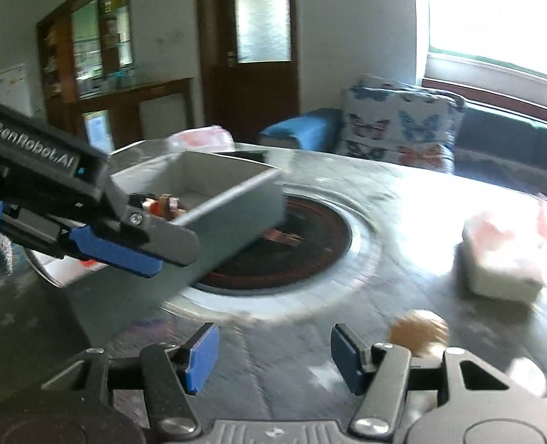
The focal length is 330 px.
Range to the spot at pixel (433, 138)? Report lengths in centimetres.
145.3 cm.

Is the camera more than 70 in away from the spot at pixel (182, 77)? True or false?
True.

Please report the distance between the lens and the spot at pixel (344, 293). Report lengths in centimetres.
29.7 cm.

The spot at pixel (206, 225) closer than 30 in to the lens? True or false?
True.

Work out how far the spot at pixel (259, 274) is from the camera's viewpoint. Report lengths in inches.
13.0 in.

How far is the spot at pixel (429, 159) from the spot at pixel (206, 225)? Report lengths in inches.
56.0 in.

